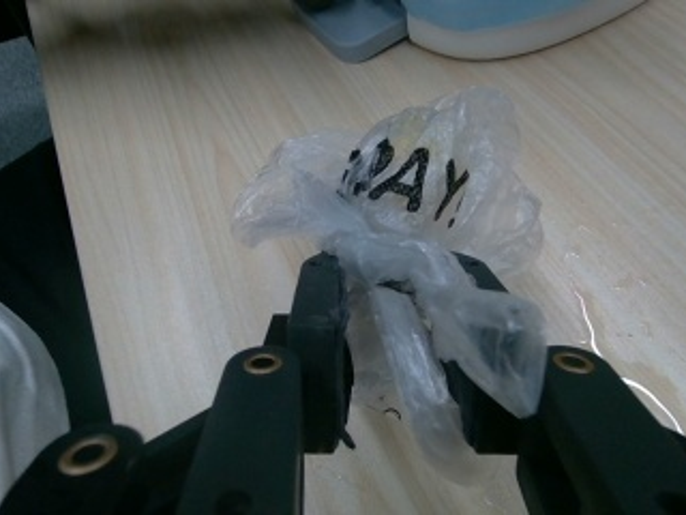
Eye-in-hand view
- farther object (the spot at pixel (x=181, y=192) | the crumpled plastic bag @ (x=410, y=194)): the spot at pixel (x=181, y=192)
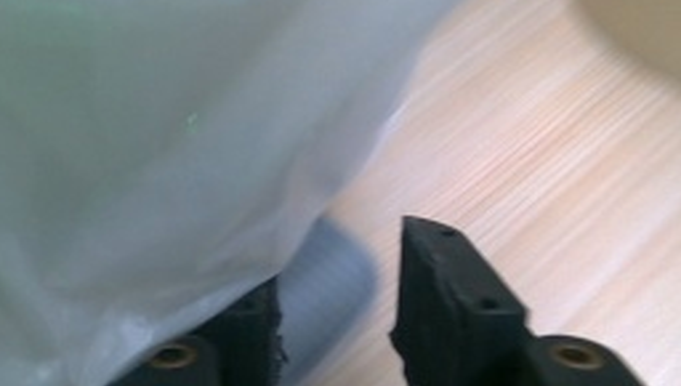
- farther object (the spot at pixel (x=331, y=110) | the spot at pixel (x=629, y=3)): the spot at pixel (x=629, y=3)
